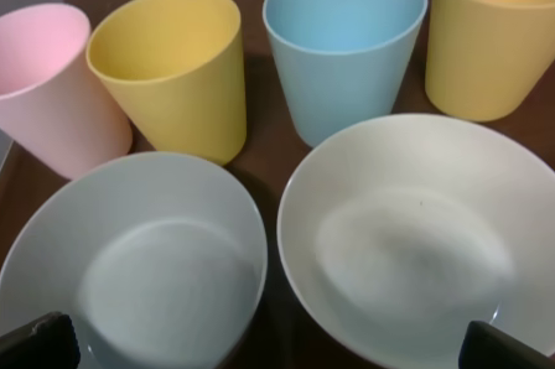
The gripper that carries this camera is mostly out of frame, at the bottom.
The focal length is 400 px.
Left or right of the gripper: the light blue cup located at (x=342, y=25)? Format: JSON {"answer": "right"}
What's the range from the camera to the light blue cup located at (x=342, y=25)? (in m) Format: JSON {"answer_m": 0.238}
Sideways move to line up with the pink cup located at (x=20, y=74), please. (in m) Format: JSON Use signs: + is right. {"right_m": -0.149}
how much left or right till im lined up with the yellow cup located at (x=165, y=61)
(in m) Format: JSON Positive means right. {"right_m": -0.061}
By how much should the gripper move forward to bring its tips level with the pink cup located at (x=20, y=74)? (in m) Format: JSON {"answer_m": 0.181}
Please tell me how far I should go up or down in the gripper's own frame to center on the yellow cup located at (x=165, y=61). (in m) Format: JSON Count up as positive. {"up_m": 0.049}
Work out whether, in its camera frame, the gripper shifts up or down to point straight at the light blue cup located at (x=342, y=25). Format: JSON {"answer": "up"}
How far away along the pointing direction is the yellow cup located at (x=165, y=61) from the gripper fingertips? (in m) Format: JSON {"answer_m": 0.186}
